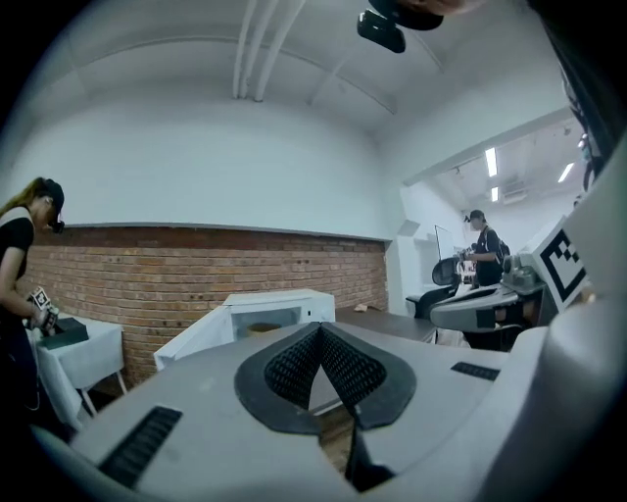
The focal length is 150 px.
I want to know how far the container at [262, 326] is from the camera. 625 millimetres
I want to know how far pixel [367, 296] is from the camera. 1471 millimetres
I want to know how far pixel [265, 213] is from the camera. 958 millimetres
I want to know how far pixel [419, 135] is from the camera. 1248 millimetres
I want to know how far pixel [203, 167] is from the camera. 777 millimetres
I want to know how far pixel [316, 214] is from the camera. 1152 millimetres
